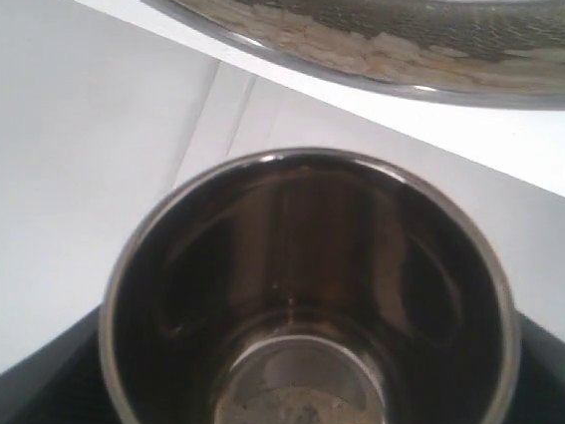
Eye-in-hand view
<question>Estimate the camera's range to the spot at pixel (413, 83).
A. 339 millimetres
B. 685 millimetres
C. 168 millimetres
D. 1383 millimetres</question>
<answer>C. 168 millimetres</answer>
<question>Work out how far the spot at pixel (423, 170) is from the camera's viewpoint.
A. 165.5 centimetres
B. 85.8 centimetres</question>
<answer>B. 85.8 centimetres</answer>
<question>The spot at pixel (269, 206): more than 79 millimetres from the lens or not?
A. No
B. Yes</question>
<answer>B. Yes</answer>
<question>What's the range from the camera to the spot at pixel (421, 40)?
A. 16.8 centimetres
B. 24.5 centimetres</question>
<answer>A. 16.8 centimetres</answer>
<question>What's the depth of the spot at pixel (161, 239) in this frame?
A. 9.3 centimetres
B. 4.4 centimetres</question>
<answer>A. 9.3 centimetres</answer>
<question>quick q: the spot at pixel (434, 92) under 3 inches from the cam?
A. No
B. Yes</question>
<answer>A. No</answer>
